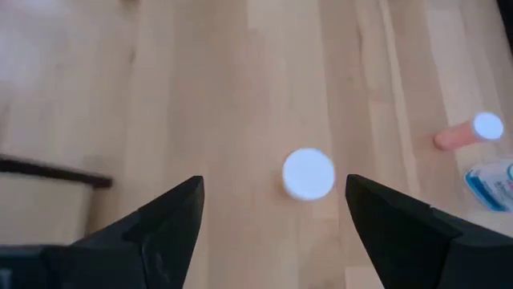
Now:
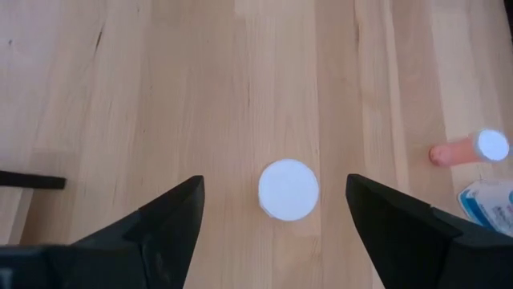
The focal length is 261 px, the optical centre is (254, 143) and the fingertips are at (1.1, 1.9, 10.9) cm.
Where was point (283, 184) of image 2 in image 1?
[304, 169]
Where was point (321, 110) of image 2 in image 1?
[331, 106]
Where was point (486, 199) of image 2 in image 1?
[489, 176]
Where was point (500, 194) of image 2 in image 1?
[500, 170]
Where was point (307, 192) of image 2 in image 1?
[324, 176]
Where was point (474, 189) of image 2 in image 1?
[477, 169]
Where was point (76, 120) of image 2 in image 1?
[117, 126]
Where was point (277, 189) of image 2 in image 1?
[300, 174]
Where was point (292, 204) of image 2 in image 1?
[312, 188]
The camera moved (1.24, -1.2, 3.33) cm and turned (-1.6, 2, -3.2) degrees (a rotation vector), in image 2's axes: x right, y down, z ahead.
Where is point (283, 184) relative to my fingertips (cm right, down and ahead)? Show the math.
Same point in image 1: (304, 169)
Lens distortion: small
With the camera's turn undone = (304, 169) rotated by (1.6, -2, 3.2) degrees = (293, 164)
Parallax in y = 164 - 184 = -20 px
Pixels from centre = 164 - 143 = 21 px
Depth = (focal length * move down - pixels from centre * move ahead) / parallax = (261 * (-1.2) - 21 * 3.33) / (-20) = (-313.2 - 69.93) / (-20) = -383.13 / (-20) = 19.2 cm
Right of the camera = (x - centre x) * depth / focal length = (283 - 254) * 19.2 / 261 = 2.1 cm
Down from the camera = (y - centre y) * depth / focal length = (184 - 143) * 19.2 / 261 = 3.0 cm
Offset = (right, down, depth) - fingertips = (2.1, 3.0, 19.2) - (1.1, 1.9, 10.9) = (1.0, 1.1, 8.3) cm
Would the fingertips close on that exact spot? no
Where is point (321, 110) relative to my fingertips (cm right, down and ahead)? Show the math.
Same point in image 1: (331, 106)
Lens distortion: small
With the camera's turn undone = (331, 106) rotated by (1.6, -2, 3.2) degrees = (324, 103)
Parallax in y = 103 - 110 = -7 px, too small to triangulate
Depth ≈ 27.9 cm
Right of the camera = (x - centre x) * depth / focal length = (321 - 254) * 27.9 / 261 = 7.2 cm
Down from the camera = (y - centre y) * depth / focal length = (110 - 143) * 27.9 / 261 = -3.5 cm
Offset = (right, down, depth) - fingertips = (7.2, -3.5, 27.9) - (1.1, 1.9, 10.9) = (6.1, -5.4, 17.0) cm
Would the fingertips close on that exact spot? no
